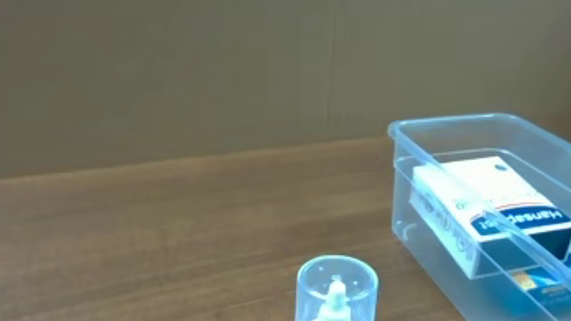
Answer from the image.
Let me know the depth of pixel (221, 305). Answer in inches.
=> 15.3 in.
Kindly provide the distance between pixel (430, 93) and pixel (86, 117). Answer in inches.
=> 16.1 in.
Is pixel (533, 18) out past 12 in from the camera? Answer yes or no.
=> Yes.
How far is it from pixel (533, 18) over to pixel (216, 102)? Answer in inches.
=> 16.5 in.
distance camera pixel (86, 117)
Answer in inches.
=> 22.6 in.
